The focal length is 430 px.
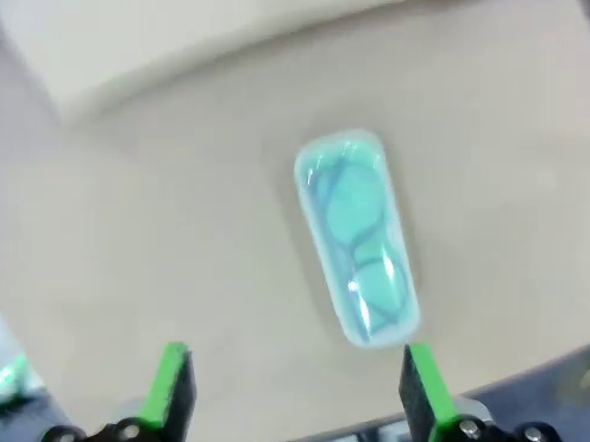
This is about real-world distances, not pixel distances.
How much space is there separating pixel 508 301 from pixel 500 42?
0.213m

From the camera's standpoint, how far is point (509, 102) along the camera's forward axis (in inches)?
11.25

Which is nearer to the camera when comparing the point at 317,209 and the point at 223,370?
the point at 317,209

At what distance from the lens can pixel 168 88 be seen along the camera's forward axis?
0.297 m

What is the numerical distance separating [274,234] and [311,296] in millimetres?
58

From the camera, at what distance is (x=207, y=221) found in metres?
0.324

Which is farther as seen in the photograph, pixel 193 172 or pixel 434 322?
pixel 434 322

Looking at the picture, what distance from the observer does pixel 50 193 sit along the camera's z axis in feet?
1.062

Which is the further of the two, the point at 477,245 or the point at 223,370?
the point at 223,370

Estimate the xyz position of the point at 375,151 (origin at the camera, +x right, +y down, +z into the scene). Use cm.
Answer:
(5.5, -4.9, 29.2)

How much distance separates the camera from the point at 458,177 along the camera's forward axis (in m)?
0.304

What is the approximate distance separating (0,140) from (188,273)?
21.0 centimetres

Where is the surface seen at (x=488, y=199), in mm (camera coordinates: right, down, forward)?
(148, -18, 308)

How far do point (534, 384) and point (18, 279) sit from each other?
5.641 feet

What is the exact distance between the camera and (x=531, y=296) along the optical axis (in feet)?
1.078

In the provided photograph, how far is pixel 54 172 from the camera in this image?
31.9 centimetres

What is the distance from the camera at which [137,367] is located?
14.52 inches

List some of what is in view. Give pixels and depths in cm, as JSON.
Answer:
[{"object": "green case", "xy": [358, 254], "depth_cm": 30.1}]
